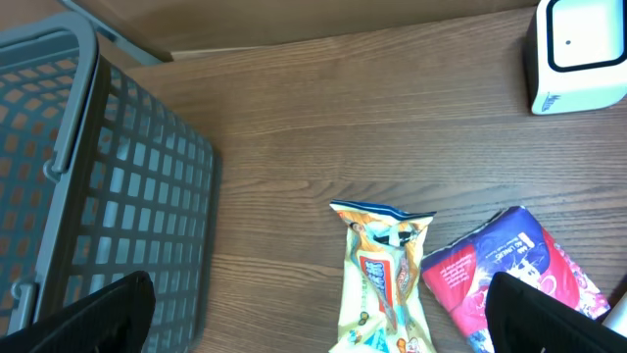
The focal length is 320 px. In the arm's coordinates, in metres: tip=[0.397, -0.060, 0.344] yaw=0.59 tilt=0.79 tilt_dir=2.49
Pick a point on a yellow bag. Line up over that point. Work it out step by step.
Yellow bag: pixel (382, 325)
Where the gripper would land: (391, 276)
Gap right in the image: about -0.018 m
Gap up in the image: about -0.058 m
Image right, in the arm's axes = (cos(yaw), sin(yaw)) = (cos(0.59), sin(0.59)) = (0.831, 0.556)
Image up, in the arm's axes = (-sin(yaw), cos(yaw)) = (-0.556, 0.831)
Move = gap right * image right + gap up * image up = -0.018 * (0.831, 0.556) + (-0.058) * (-0.556, 0.831) = (0.017, -0.058) m
Goal = tip + move = (0.397, -0.060) + (0.017, -0.058) = (0.414, -0.118) m
Distance to move = sqrt(0.017^2 + (-0.058)^2) = 0.060 m
Lined up before moving (within 0.02 m)? 0.060 >= 0.02, so no
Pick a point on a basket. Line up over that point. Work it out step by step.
Basket: pixel (110, 175)
Where the gripper would land: (391, 276)
Gap right in the image: about -0.264 m
Gap up in the image: about 0.097 m
Image right, in the arm's axes = (cos(yaw), sin(yaw)) = (cos(0.59), sin(0.59)) = (0.831, 0.556)
Image up, in the arm's axes = (-sin(yaw), cos(yaw)) = (-0.556, 0.831)
Move = gap right * image right + gap up * image up = -0.264 * (0.831, 0.556) + 0.097 * (-0.556, 0.831) = (-0.273, -0.066) m
Goal = tip + move = (0.397, -0.060) + (-0.273, -0.066) = (0.124, -0.126) m
Distance to move = sqrt((-0.273)^2 + (-0.066)^2) = 0.281 m
Lined up before moving (within 0.02 m)? 0.281 >= 0.02, so no
